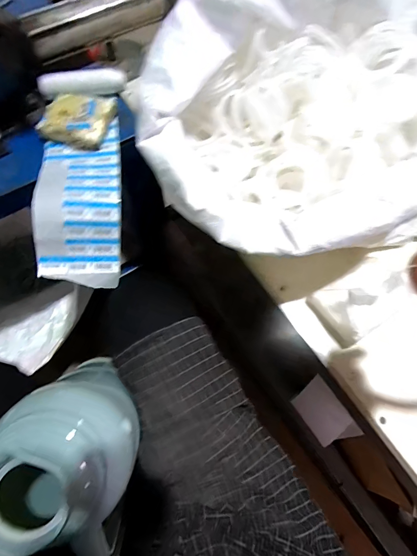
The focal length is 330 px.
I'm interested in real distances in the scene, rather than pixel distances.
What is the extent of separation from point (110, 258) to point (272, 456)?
360mm

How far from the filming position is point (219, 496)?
1.296 ft

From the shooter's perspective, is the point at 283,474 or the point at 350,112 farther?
the point at 283,474

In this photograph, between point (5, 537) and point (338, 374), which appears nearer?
point (5, 537)

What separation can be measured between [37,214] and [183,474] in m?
0.381

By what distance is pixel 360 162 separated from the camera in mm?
368

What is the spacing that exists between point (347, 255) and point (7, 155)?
56.3 centimetres

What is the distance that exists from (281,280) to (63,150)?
0.396 m

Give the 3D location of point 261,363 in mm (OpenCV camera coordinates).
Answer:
(161, 263, 1006)

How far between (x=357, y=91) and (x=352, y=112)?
0.074 ft

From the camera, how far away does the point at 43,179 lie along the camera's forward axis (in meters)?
0.467

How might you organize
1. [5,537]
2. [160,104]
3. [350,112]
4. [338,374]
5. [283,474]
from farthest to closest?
1. [338,374]
2. [283,474]
3. [350,112]
4. [160,104]
5. [5,537]

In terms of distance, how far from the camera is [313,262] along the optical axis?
519 mm

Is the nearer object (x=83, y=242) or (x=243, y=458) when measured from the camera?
(x=243, y=458)

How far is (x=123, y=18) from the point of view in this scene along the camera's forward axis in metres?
0.573

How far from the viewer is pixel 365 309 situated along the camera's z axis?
0.457 metres

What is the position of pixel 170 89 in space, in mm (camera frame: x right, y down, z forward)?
(-42, -206, 359)

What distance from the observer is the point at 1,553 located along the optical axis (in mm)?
247

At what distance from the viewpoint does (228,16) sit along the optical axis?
1.175ft

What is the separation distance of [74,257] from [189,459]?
0.311 m

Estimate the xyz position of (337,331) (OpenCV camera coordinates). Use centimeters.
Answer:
(18.3, 7.6, 46.6)

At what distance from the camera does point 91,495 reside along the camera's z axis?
0.935 feet

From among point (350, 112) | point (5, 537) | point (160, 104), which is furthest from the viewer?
point (350, 112)
